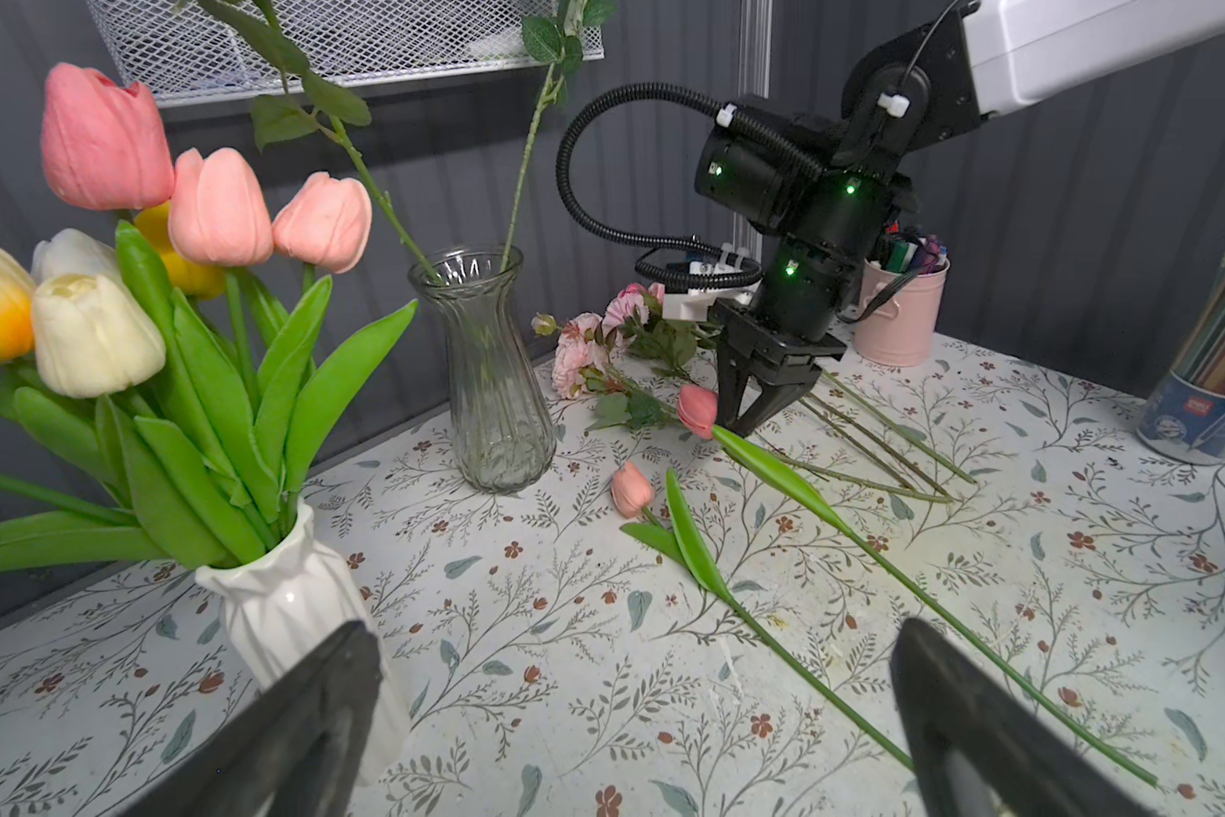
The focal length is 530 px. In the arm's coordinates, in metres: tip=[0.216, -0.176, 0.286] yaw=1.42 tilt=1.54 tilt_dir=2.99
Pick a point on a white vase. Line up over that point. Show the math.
White vase: pixel (292, 596)
Where the gripper would land: below the image
Offset right in the image ≈ -0.176 m
Offset up in the image ≈ 0.112 m
Image right, in the arm's axes = (cos(yaw), sin(yaw)) = (cos(1.42), sin(1.42)) = (0.150, 0.989)
Image up, in the arm's axes = (-sin(yaw), cos(yaw)) = (-0.989, 0.150)
Move = offset right * image right + offset up * image up = -0.176 * (0.150, 0.989) + 0.112 * (-0.989, 0.150) = (-0.137, -0.157) m
Goal = tip + move = (0.216, -0.176) + (-0.137, -0.157) = (0.079, -0.333) m
Length of the move = sqrt((-0.137)^2 + (-0.157)^2) = 0.208 m
Lined up before the move (within 0.02 m)? 0.208 >= 0.02, so no
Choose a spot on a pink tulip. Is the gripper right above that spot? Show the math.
Pink tulip: pixel (104, 145)
Where the gripper would land: below the image
Offset right in the image ≈ -0.176 m
Offset up in the image ≈ 0.134 m
Image right, in the arm's axes = (cos(yaw), sin(yaw)) = (cos(1.42), sin(1.42)) = (0.150, 0.989)
Image up, in the arm's axes = (-sin(yaw), cos(yaw)) = (-0.989, 0.150)
Move = offset right * image right + offset up * image up = -0.176 * (0.150, 0.989) + 0.134 * (-0.989, 0.150) = (-0.159, -0.154) m
Goal = tip + move = (0.216, -0.176) + (-0.159, -0.154) = (0.057, -0.330) m
Length of the move = sqrt((-0.159)^2 + (-0.154)^2) = 0.221 m
Lined up (within 0.02 m)? 0.221 >= 0.02, so no
